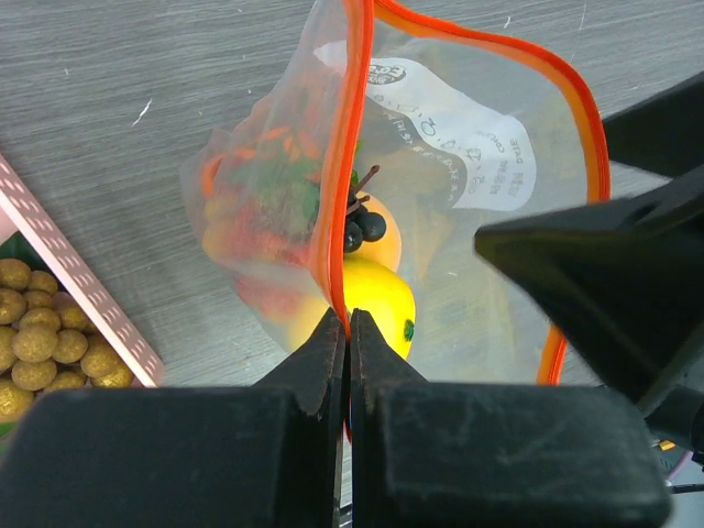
<question>Who's farther from the camera here, the surface at (197,243) or the surface at (679,150)?</question>
<answer>surface at (197,243)</answer>
<question>Give the depth of the surface at (125,118) relative to the camera. Use mm.</question>
<answer>323</answer>
<question>Can you tell how far the surface at (84,85) is from the camera, in mm?</question>
<answer>313</answer>
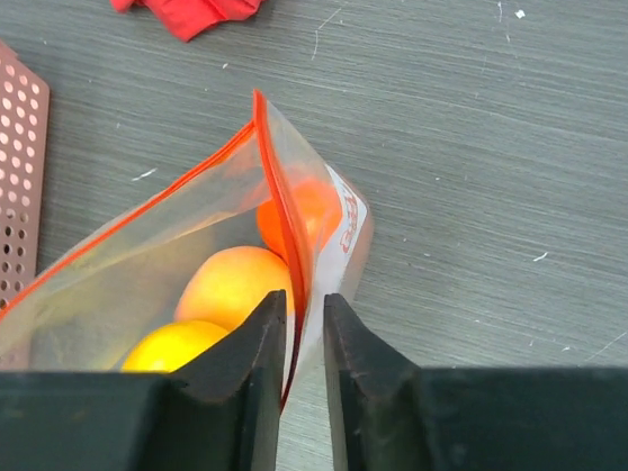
<question>Give the depth of the surface at (260,42) relative to the camera. Use mm.</question>
<answer>406</answer>
<question>Can you tell how far the surface at (209,135) is from the camera, in mm?</question>
<answer>396</answer>
